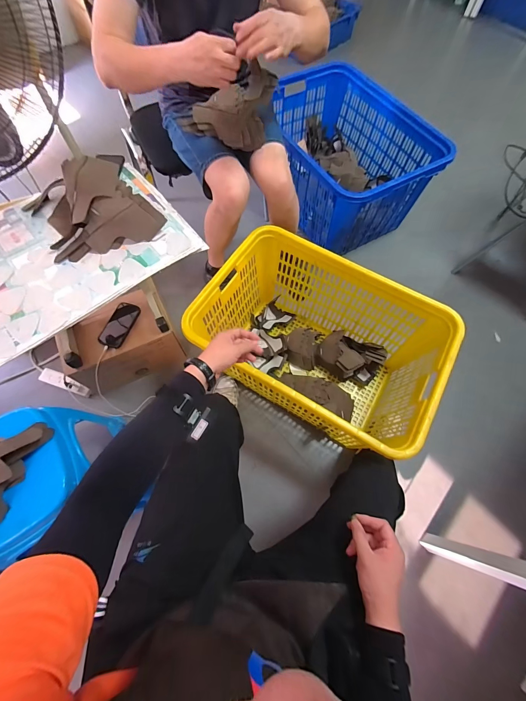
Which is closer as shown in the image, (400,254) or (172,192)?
(172,192)

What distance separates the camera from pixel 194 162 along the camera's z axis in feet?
3.355

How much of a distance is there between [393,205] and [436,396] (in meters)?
0.946

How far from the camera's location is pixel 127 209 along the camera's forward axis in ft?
2.196

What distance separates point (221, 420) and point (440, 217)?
5.518ft

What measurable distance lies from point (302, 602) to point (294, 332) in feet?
2.999

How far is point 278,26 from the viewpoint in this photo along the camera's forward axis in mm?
661

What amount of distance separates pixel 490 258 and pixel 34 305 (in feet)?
6.031

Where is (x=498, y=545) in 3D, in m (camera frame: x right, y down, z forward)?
(0.736, 0.610, 0.937)

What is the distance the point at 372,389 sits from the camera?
1228 millimetres

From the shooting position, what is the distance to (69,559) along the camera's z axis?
0.925ft

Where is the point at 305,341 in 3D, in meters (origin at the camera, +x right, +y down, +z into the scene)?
(0.170, -0.035, 1.196)

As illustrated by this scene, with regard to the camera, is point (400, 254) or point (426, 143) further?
point (400, 254)

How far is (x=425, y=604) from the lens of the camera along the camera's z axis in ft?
3.177

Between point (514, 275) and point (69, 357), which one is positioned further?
point (514, 275)

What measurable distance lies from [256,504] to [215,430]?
648mm

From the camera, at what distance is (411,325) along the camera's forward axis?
3.437 feet

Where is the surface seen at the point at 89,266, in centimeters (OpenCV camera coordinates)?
(-39.8, -19.2, 68.9)

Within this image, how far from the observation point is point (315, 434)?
1.158 m

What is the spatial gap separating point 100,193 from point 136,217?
9.1 cm

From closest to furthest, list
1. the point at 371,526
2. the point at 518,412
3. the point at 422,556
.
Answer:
the point at 371,526 → the point at 422,556 → the point at 518,412

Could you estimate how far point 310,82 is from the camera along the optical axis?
61.49 inches

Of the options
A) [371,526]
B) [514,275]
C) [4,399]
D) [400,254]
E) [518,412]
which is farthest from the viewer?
[400,254]
